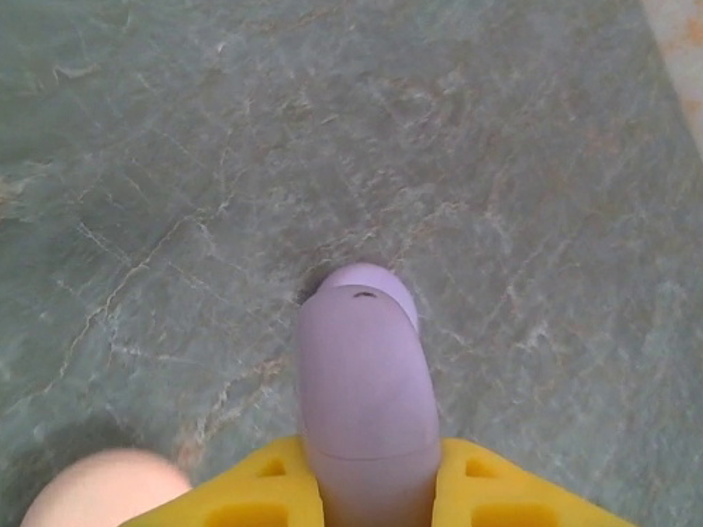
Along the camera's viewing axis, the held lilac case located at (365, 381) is 7.7 cm out.
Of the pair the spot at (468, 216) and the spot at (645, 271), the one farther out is the spot at (645, 271).
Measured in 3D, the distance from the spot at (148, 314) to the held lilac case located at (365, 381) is 13.7 cm.
